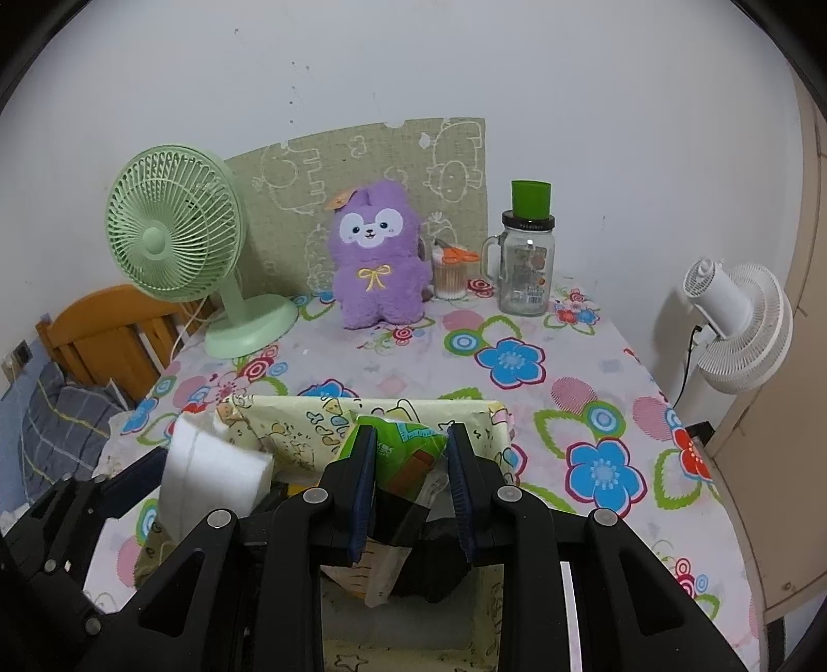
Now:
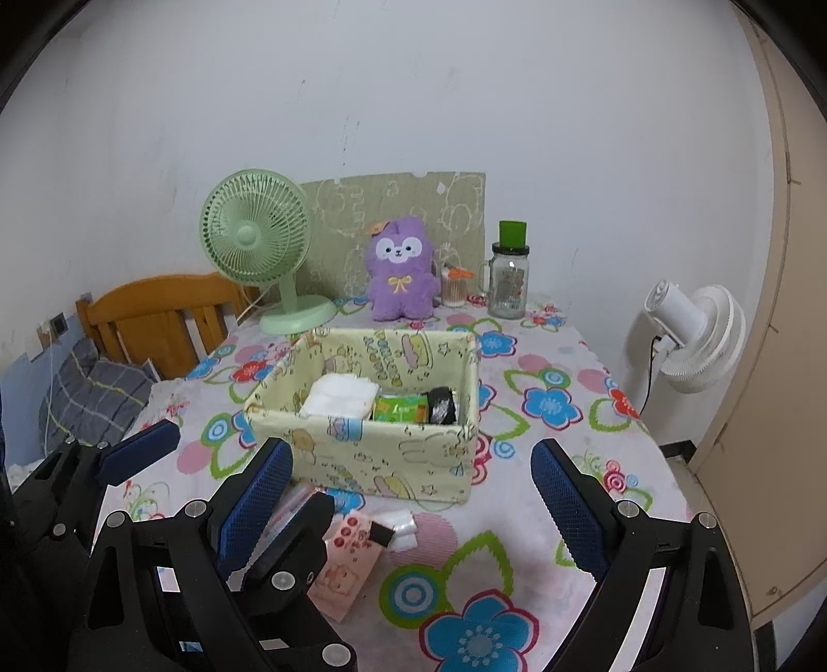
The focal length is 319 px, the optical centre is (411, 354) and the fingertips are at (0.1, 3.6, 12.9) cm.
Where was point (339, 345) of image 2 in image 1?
[273, 420]
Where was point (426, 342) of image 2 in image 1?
[415, 420]
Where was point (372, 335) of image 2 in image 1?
[320, 408]
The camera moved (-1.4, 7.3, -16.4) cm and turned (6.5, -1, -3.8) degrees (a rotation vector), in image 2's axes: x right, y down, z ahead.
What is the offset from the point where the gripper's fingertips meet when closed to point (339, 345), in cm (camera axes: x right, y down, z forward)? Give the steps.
Match in image 1: (273, 420)
Lens distortion: small
With the camera's turn undone = (273, 420) rotated by (-6.5, 1, 3.8) degrees = (270, 449)
Parallax in y = 449 − 345 = 104 px
Pixels from centre = 449 − 354 = 95 px
Depth = (focal length × move down − pixels from centre × move ahead) ÷ parallax = (319 × 7.3 − 95 × (-16.4)) ÷ 104 = (2328.7 − (-1558)) ÷ 104 = 3886.7 ÷ 104 = 37.4 cm
Right of the camera = (x − centre x) × depth ÷ focal length = (339 − 411) × 37.4 ÷ 319 = -8.4 cm
Down from the camera = (y − centre y) × depth ÷ focal length = (345 − 354) × 37.4 ÷ 319 = -1.1 cm
From the fingertips = (right, down, depth) − fingertips = (-8.4, -1.1, 37.4) − (0.1, 3.6, 12.9) = (-8.5, -4.7, 24.5) cm
Would closing now pinch that exact spot? no
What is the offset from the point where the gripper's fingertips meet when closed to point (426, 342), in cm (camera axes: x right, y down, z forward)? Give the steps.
Match in image 1: (415, 420)
Lens distortion: small
With the camera's turn undone = (415, 420) rotated by (-6.5, 1, 3.8) degrees = (415, 459)
Parallax in y = 459 − 342 = 117 px
Pixels from centre = 459 − 354 = 105 px
Depth = (focal length × move down − pixels from centre × move ahead) ÷ parallax = (319 × 7.3 − 105 × (-16.4)) ÷ 117 = (2328.7 − (-1722)) ÷ 117 = 4050.7 ÷ 117 = 34.6 cm
Right of the camera = (x − centre x) × depth ÷ focal length = (426 − 411) × 34.6 ÷ 319 = 1.6 cm
Down from the camera = (y − centre y) × depth ÷ focal length = (342 − 354) × 34.6 ÷ 319 = -1.3 cm
From the fingertips = (right, down, depth) − fingertips = (1.6, -1.3, 34.6) − (0.1, 3.6, 12.9) = (1.5, -4.9, 21.7) cm
Would closing now pinch that exact spot? no
